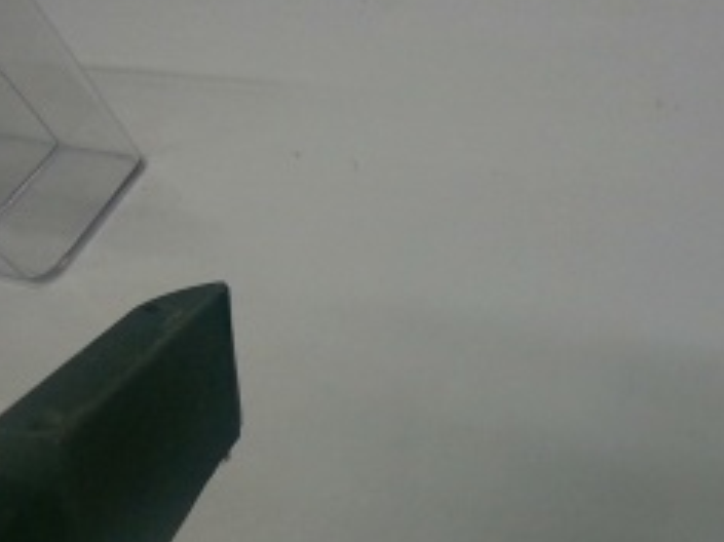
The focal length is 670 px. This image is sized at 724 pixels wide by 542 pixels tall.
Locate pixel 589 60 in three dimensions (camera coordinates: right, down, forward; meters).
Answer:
(0.082, -0.076, 0.230)

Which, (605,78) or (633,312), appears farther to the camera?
(605,78)

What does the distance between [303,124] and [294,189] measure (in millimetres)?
32

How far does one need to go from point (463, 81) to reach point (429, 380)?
4.74 inches

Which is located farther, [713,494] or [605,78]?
[605,78]

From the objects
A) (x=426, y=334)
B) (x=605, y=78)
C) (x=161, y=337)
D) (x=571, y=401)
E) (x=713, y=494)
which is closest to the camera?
(x=161, y=337)

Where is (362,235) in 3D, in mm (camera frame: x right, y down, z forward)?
(1, -11, 206)

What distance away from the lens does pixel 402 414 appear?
0.548 feet

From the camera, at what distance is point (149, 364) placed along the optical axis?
7.8 centimetres

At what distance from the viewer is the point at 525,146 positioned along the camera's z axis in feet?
0.695

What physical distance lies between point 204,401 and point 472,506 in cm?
8.2

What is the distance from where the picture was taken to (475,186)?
0.207 m

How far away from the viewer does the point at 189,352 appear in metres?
0.086

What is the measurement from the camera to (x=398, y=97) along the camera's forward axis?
0.242 metres

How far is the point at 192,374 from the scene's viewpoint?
0.086 metres

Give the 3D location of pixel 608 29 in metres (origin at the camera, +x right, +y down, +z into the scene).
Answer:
(0.091, -0.090, 0.237)

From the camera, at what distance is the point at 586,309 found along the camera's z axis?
0.559 ft

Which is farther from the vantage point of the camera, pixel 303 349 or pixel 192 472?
pixel 303 349

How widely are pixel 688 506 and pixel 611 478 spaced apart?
0.056 feet

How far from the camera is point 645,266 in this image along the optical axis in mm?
173

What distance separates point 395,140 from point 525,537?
13.7 cm

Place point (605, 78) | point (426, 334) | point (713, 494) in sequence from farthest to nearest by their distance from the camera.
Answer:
point (605, 78), point (426, 334), point (713, 494)

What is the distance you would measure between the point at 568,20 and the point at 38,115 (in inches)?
7.19
